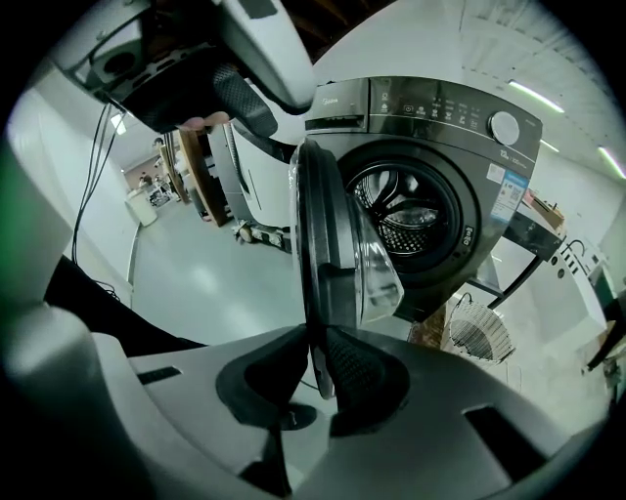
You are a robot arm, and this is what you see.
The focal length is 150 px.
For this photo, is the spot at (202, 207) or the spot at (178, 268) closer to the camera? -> That's the spot at (178, 268).
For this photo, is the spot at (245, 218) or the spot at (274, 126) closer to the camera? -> That's the spot at (274, 126).
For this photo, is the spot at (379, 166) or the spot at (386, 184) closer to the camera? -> That's the spot at (379, 166).
